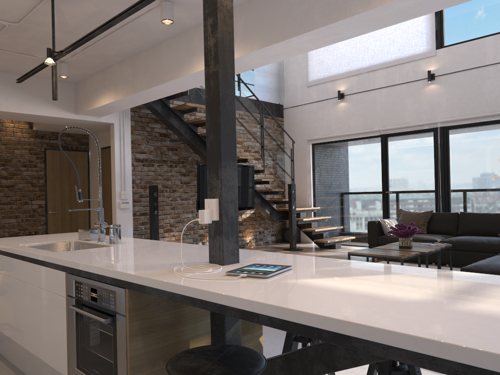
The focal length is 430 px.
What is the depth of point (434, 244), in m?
5.288
